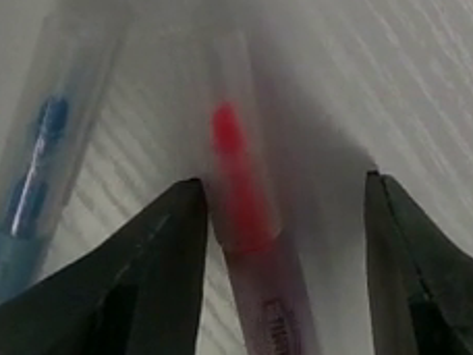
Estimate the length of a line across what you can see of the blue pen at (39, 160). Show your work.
Physical size ≈ 1.4 cm
Edge pixels: (4, 149), (77, 173)
Size in the image = √((77 − 4)² + (173 − 149)²) = 77 px
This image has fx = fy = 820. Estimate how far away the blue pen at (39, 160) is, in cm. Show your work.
Depth = focal length × physical size ÷ size in the image = 820 × 1.4 ÷ 77 = 14.9 cm
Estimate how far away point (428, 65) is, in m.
0.14
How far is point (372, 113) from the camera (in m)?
0.15
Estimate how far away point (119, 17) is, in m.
0.14
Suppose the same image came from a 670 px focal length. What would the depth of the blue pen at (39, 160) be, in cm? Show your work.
Depth = focal length × physical size ÷ size in the image = 670 × 1.4 ÷ 77 = 12.2 cm
